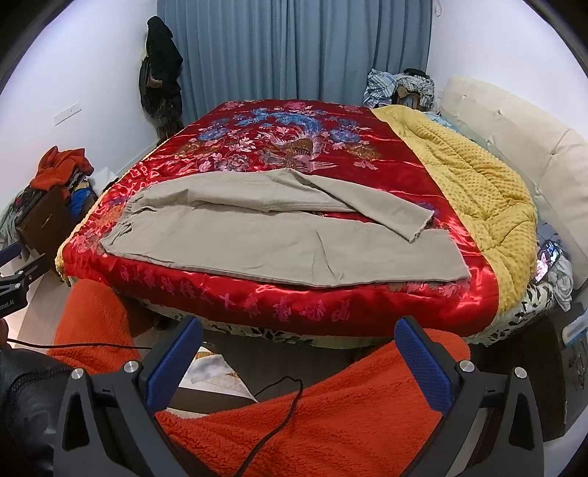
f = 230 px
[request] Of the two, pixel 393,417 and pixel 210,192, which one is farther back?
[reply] Pixel 210,192
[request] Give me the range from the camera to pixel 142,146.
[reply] 205.9cm
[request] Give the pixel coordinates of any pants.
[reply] 275,238
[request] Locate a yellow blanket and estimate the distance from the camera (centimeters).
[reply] 470,190, 62.4cm
